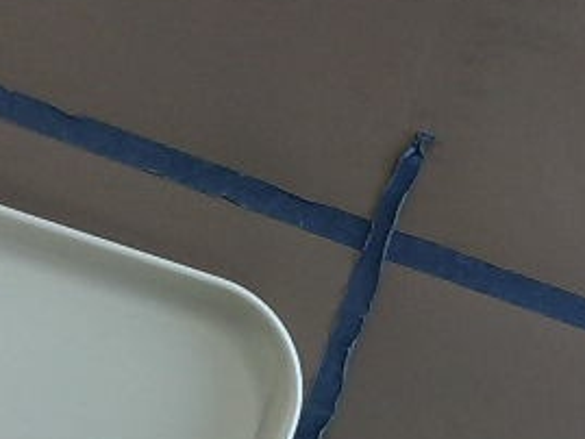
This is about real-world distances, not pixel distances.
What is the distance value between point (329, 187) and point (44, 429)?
0.370 feet

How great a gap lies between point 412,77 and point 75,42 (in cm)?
10.4

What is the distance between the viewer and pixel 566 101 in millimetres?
326

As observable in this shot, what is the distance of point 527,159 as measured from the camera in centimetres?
32.3

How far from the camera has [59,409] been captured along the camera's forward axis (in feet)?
1.003

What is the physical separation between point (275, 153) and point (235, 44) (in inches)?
1.42

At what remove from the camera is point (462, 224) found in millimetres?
319

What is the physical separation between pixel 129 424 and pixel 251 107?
0.104 m

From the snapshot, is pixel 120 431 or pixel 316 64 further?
pixel 316 64

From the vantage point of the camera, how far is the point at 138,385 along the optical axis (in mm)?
307

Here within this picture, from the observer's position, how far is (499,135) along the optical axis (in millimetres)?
324

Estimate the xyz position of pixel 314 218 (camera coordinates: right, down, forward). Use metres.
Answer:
(0.007, 0.000, 0.319)

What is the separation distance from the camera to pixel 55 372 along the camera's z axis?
1.009 feet

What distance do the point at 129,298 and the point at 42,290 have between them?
0.026 m

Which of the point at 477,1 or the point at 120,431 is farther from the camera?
the point at 477,1

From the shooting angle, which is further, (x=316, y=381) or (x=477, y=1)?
(x=477, y=1)

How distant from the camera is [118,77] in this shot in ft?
1.066

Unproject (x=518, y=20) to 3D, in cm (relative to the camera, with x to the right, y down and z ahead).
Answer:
(7.3, -6.4, 33.0)

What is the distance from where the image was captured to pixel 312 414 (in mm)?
309

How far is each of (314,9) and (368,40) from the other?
0.019 m

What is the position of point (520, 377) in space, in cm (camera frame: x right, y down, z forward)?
(7.2, 4.9, 31.2)
